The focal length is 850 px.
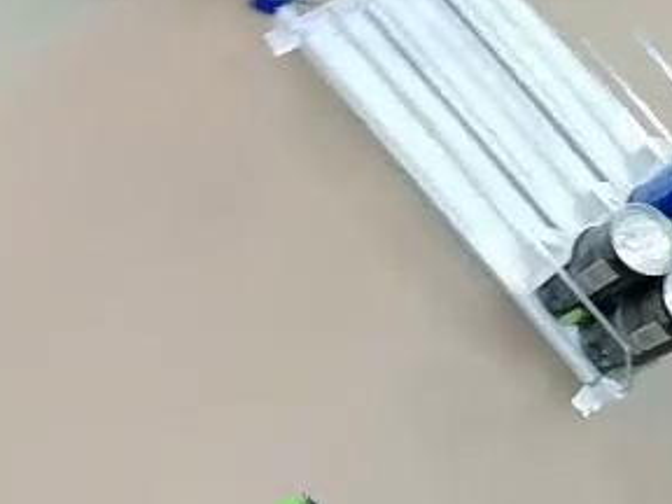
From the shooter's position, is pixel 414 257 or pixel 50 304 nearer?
pixel 50 304

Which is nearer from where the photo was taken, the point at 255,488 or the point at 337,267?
the point at 255,488

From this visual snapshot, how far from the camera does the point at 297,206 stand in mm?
605

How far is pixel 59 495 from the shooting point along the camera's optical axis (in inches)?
19.42

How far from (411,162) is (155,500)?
0.31m

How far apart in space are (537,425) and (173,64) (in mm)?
378

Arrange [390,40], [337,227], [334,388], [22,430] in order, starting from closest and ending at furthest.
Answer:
[22,430] → [334,388] → [337,227] → [390,40]

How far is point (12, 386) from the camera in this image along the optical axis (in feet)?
1.67

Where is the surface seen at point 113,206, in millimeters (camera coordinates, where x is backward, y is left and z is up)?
(-568, 154, 31)

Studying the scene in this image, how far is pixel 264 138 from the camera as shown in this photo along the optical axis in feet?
2.02

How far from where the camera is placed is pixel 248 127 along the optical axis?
61.5 cm

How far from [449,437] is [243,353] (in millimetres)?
153

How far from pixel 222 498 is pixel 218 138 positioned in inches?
9.86

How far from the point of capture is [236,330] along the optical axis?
0.56 meters

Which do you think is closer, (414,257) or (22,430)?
(22,430)

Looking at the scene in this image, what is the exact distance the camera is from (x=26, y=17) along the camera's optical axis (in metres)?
1.59

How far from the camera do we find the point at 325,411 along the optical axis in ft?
1.83

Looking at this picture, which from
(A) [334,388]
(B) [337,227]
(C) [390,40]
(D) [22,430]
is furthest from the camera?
(C) [390,40]

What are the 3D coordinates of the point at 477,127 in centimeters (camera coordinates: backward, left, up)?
(-66.3, -11.1, 10.0)

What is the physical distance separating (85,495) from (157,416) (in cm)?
6.9

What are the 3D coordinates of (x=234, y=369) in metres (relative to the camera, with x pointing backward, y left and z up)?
(-0.551, 0.068, -0.076)

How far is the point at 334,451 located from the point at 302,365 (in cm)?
6.1

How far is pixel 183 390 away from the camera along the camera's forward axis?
0.54 m
